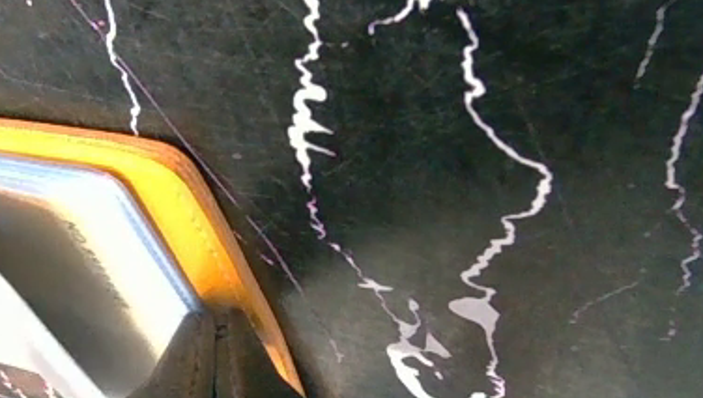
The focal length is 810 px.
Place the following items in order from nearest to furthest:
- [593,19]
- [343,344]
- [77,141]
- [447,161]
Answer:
[593,19], [447,161], [77,141], [343,344]

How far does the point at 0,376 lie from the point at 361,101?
0.794 feet

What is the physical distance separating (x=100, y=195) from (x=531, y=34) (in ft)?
0.22

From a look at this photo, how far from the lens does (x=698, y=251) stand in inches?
3.57

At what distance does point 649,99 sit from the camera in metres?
0.08

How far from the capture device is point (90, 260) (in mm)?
131

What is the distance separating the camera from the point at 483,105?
0.280ft

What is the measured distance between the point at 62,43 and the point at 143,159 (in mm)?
19

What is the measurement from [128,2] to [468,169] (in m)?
0.04

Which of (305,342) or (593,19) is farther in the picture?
(305,342)

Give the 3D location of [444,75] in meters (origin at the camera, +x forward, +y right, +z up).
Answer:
(0.084, 0.009, 0.012)

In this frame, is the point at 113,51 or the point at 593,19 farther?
the point at 113,51

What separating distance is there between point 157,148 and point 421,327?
4.9 centimetres

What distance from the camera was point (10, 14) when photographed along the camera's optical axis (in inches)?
4.03

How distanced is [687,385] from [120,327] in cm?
9.5

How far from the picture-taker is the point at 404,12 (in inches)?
3.13

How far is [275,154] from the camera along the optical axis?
105mm

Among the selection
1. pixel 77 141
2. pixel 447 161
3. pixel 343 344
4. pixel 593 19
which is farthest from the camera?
pixel 343 344

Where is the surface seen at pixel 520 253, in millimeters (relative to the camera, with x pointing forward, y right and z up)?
(103, 20, -7)

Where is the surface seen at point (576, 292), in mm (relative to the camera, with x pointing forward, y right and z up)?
(105, 27, -12)

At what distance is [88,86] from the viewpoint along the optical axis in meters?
0.11

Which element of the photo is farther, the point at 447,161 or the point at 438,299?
the point at 438,299

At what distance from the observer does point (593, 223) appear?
9.3 centimetres
